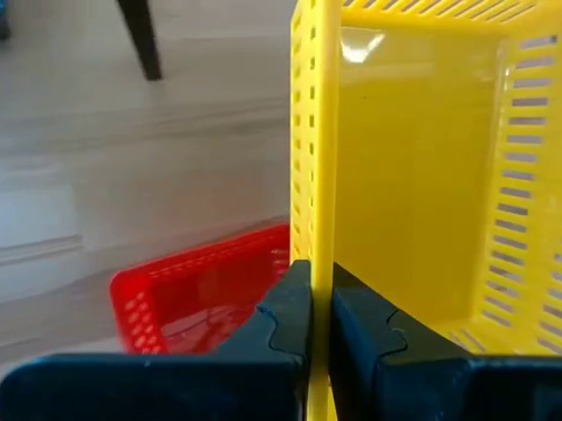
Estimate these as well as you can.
- Is it the case that point (457, 170) is closer to the camera than point (235, 126)? Answer yes or no.
- Yes
- Distance from point (134, 138) to point (528, 102)?
- Somewhere around 23.1 centimeters.
- From the camera's point of view, which is nearer: point (199, 125) or point (528, 102)?
- point (528, 102)
- From the camera, how far is point (134, 138)?
- Approximately 25.5 centimeters.
- Tell me which of point (452, 73) and point (322, 55) is more distant from the lens.
- Probably point (452, 73).
- Give me the direct distance from point (235, 126) to point (457, 170).
- It's about 15.3 centimeters.
